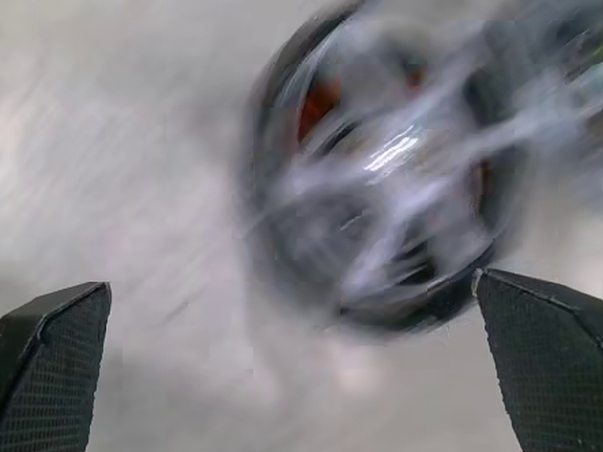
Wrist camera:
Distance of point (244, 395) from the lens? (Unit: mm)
Approx. 172 millimeters
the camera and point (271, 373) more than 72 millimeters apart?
Yes
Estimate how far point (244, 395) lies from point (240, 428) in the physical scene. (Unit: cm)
Approx. 1.1 centimeters
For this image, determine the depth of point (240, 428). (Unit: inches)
Approx. 6.7 inches
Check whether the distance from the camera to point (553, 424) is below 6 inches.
Yes
